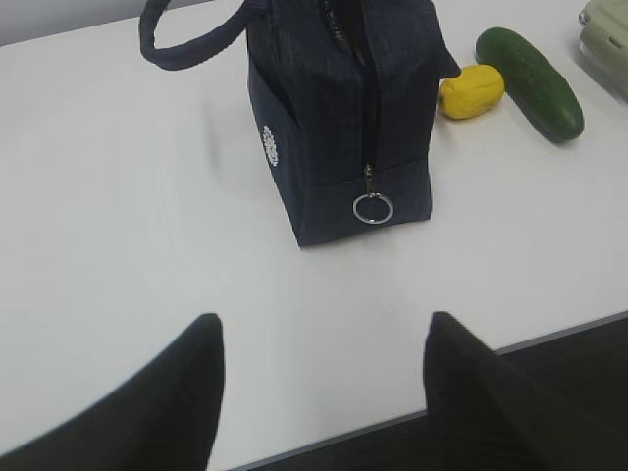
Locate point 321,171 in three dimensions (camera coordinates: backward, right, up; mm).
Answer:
(-358, 5, 36)

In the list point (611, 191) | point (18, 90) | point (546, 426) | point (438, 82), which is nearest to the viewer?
point (546, 426)

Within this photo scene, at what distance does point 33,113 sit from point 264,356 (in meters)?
0.418

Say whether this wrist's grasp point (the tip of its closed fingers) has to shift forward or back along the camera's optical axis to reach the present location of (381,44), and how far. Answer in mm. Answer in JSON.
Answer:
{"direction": "forward", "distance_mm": 187}

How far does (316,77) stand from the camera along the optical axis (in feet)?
0.992

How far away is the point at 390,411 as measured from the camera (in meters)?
0.335

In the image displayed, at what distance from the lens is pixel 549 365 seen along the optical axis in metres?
0.348

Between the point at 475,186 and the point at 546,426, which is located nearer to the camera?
the point at 546,426

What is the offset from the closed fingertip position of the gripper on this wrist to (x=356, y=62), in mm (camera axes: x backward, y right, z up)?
(-187, 24, 132)

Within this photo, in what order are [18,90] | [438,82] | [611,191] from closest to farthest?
[438,82]
[611,191]
[18,90]

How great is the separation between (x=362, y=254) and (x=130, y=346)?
0.200 meters

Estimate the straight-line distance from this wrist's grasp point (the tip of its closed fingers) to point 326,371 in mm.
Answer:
249

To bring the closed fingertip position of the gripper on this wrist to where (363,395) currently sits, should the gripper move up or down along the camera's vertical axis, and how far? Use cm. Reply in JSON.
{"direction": "down", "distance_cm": 9.3}

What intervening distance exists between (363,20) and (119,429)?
0.290m

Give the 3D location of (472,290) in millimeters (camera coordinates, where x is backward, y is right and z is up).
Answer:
(-383, 125, -57)

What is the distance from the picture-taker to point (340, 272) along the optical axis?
0.404 m

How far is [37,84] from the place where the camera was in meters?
0.600

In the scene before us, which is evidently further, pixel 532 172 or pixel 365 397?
pixel 532 172

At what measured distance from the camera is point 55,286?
42.2 centimetres

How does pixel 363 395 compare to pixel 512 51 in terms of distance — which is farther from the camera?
pixel 512 51

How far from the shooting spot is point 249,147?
49.9 centimetres

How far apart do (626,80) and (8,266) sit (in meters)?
0.606

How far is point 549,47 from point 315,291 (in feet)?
1.306

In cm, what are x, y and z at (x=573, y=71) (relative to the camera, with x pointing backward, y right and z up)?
(-52.4, 27.8, 15.9)

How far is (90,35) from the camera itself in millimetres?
654

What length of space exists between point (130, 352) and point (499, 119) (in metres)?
0.406

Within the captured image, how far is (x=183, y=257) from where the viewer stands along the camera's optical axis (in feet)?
1.401
